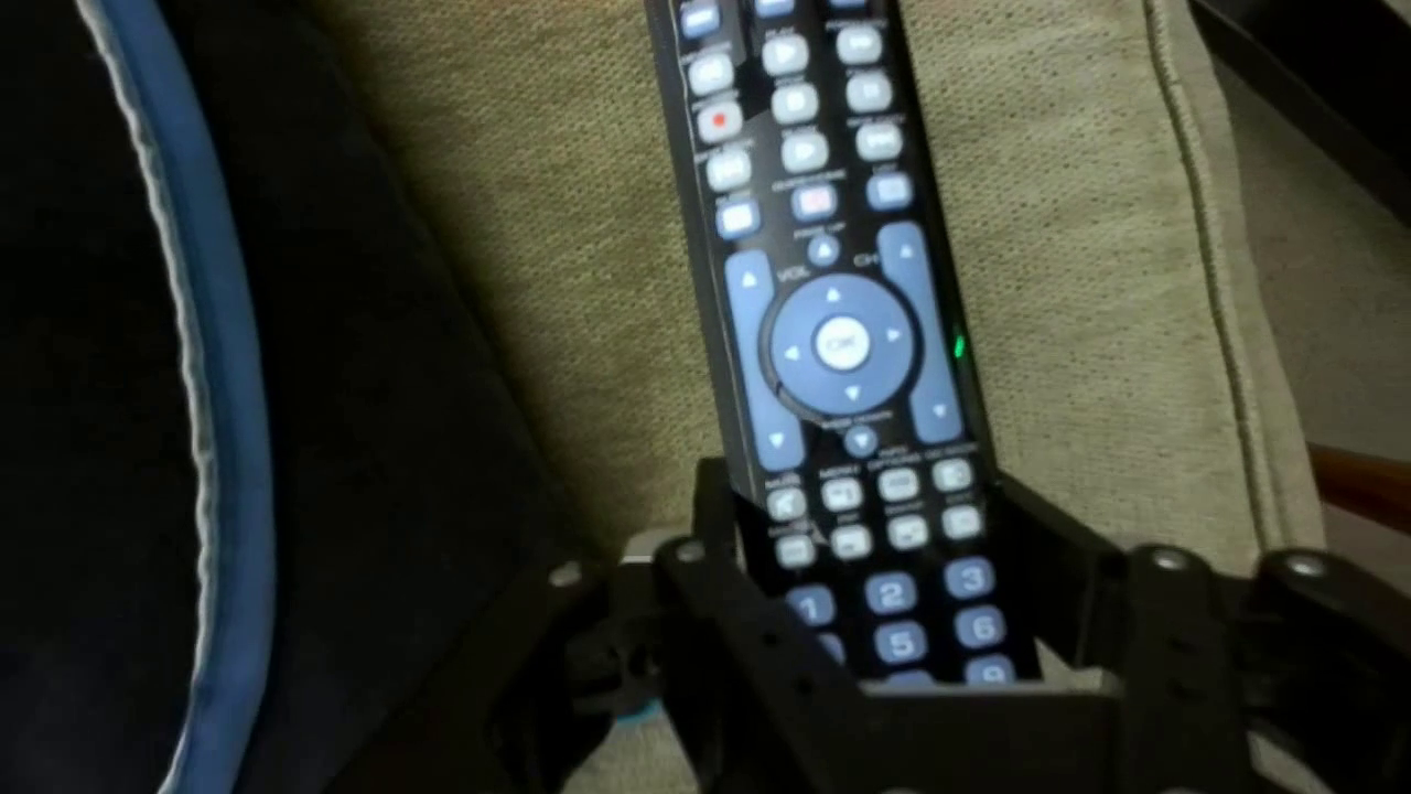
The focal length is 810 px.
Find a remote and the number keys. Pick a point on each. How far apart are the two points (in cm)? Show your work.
Remote: pixel (843, 341), depth ≈ 15.4 cm
Number keys: pixel (898, 640), depth ≈ 15.0 cm
Offset in the image plane ≈ 5.6 cm
Depth offset = 15.4 - 15.0 = 0.4 cm
Total distance = √(offset in the image plane² + depth offset²) = √(5.6² + 0.4²) = 5.6 cm
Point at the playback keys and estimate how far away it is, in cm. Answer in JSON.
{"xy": [796, 104], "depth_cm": 15.7}
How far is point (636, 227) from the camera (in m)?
0.292
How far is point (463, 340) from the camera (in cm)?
26.2
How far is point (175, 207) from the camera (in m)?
0.200
